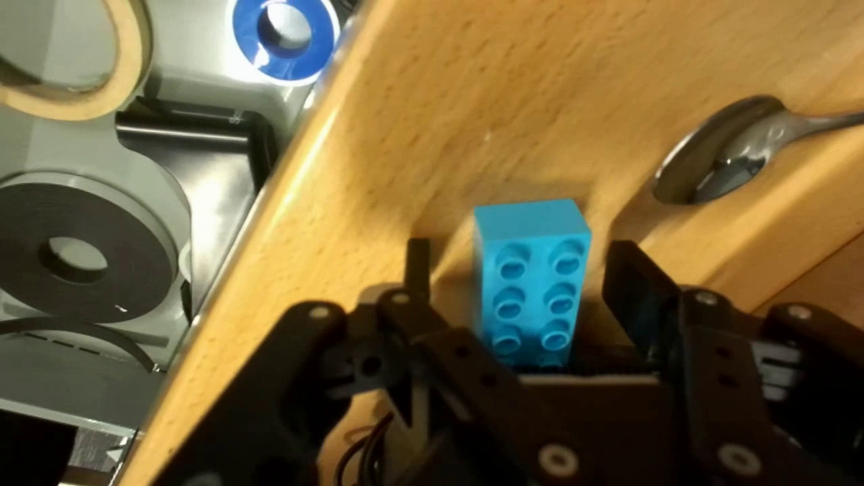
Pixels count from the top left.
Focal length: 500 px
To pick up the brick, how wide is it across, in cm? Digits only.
3.2
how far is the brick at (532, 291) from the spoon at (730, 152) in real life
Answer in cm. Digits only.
6.8
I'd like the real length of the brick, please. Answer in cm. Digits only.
5.6
